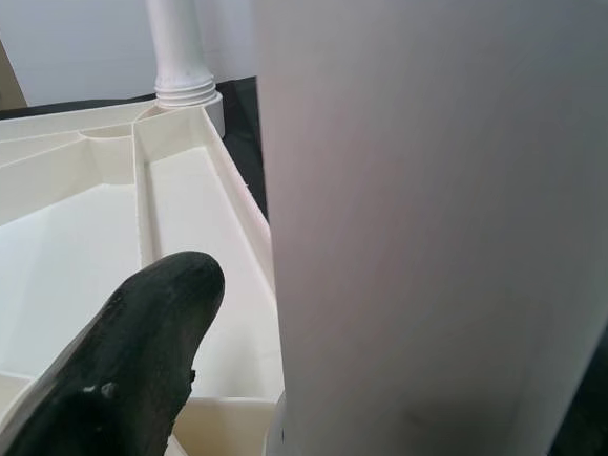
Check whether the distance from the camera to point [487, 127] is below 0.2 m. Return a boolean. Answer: True
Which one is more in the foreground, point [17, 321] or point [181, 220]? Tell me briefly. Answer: Point [17, 321] is nearer the lens.
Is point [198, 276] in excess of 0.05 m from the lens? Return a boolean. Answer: True
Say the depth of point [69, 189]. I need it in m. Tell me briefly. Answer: The camera is 0.265 m from point [69, 189].
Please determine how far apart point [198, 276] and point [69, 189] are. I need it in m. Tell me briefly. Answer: Straight line: 0.224 m.
